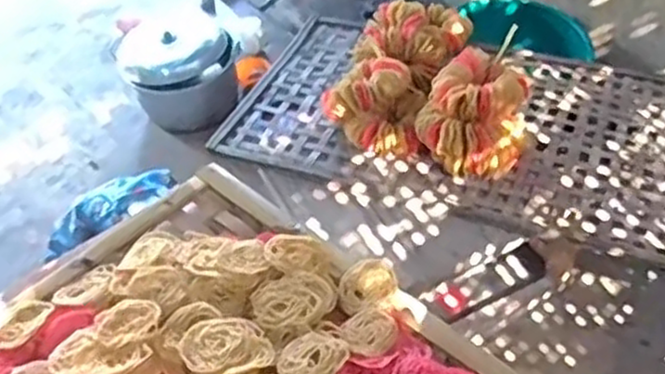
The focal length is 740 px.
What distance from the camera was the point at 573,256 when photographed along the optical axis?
1688 mm

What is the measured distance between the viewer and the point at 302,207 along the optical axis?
1.522 metres

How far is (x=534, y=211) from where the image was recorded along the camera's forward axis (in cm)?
144.7

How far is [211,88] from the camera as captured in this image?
2.106 m

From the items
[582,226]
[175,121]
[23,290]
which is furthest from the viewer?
[175,121]

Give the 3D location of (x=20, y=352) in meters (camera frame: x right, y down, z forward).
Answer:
(-0.313, 0.166, 0.778)

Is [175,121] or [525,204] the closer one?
[525,204]

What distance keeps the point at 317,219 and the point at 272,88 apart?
46.3 cm

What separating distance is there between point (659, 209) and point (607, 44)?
2.514ft

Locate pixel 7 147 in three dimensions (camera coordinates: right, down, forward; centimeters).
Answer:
(-96.6, -12.1, 228.6)

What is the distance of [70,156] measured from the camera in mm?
2223

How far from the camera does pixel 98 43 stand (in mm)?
2653

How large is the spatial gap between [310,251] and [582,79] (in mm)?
1141

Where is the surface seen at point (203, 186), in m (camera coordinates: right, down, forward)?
(-0.161, -0.002, 0.943)

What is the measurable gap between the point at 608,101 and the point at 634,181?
10.30 inches

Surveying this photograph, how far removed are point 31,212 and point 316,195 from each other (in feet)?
3.025

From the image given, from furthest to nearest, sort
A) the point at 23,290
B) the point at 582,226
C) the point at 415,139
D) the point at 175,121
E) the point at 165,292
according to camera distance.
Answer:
the point at 175,121
the point at 415,139
the point at 582,226
the point at 23,290
the point at 165,292

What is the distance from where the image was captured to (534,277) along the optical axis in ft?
5.572

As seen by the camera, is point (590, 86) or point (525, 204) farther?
point (590, 86)

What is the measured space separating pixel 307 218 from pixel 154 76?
831 millimetres

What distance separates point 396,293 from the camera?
31.08 inches

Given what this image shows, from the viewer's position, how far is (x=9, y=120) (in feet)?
7.837
